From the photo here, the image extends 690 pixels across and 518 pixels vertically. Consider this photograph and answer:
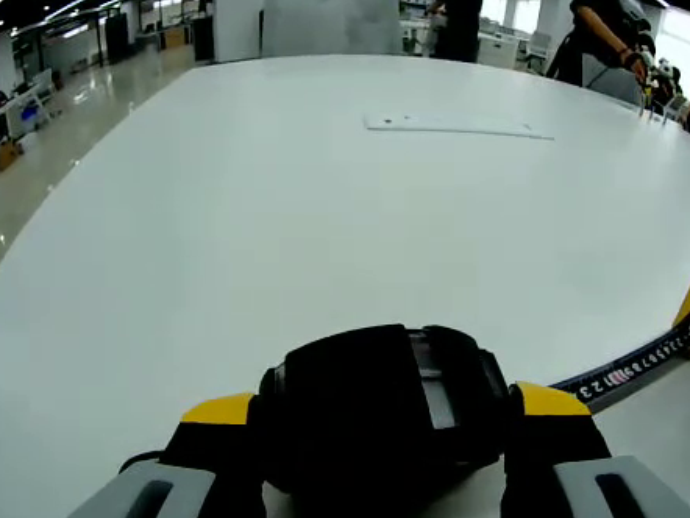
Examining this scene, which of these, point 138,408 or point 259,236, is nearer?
point 138,408

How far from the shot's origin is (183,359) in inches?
6.65

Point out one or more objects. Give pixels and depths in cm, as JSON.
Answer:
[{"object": "black tape measure case", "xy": [381, 415], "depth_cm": 7.1}, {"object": "blade", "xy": [631, 368], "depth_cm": 13.6}]

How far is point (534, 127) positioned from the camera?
446 mm

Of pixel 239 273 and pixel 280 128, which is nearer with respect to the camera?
pixel 239 273

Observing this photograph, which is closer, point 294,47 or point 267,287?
point 267,287

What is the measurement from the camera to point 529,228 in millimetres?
252

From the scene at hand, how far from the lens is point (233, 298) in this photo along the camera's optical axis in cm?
20.2

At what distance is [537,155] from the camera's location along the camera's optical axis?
14.37 inches

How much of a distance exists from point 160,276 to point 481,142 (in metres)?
0.386

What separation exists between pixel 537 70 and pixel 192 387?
517.7 cm

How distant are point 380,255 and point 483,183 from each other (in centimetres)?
15.4

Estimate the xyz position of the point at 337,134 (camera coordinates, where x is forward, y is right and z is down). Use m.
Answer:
(0.378, -0.011, -0.148)

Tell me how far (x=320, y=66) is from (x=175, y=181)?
0.551m

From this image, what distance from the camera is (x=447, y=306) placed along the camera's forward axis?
0.196m

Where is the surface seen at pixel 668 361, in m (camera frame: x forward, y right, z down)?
(0.135, 0.215, 0.076)

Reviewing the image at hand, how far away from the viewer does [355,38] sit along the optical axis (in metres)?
0.846

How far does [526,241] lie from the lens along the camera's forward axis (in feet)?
0.786
